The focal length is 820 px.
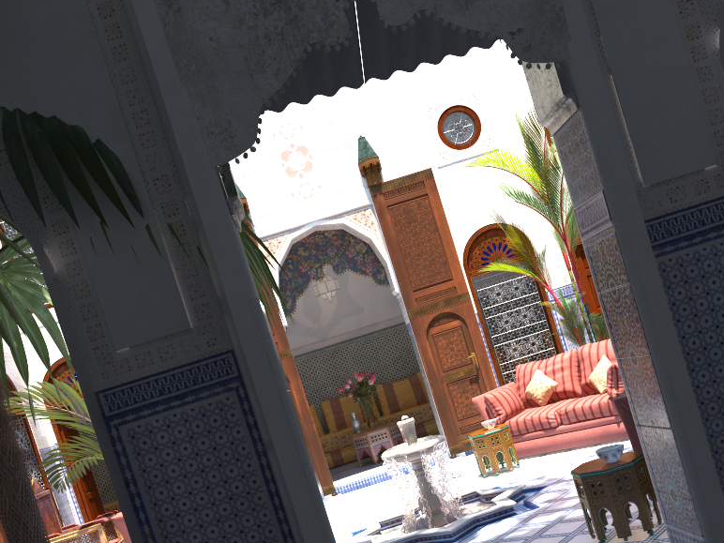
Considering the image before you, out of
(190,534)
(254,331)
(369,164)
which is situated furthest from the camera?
(369,164)

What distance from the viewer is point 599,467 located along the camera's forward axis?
3.34 metres

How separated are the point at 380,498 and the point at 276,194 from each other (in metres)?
2.85

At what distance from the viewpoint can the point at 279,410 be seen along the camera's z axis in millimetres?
2388

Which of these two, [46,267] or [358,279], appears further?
[358,279]

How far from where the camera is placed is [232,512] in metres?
2.61

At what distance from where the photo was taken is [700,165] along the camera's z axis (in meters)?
2.86

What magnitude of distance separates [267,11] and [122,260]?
2.87 feet

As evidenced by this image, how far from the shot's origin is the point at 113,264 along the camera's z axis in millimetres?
2696

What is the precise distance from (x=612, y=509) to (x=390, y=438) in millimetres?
4823

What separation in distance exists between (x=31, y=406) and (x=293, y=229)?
370 cm

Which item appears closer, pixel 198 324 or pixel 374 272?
pixel 198 324

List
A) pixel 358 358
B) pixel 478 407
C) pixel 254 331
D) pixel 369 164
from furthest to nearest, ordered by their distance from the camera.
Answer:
pixel 358 358 > pixel 369 164 > pixel 478 407 > pixel 254 331

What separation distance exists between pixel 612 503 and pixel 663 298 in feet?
3.77

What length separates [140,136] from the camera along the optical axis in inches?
109

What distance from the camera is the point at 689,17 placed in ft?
9.62

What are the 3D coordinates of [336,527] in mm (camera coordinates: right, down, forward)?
(-182, 1811, 5655)

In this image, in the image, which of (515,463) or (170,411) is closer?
(170,411)

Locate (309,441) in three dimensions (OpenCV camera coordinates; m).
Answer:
(-0.47, 1.48, 7.11)

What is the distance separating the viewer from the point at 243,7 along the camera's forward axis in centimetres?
254

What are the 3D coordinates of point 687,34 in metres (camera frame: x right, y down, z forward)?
(1.07, -0.76, 2.92)

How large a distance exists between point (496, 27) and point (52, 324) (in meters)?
2.61

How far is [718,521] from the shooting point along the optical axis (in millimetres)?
2419
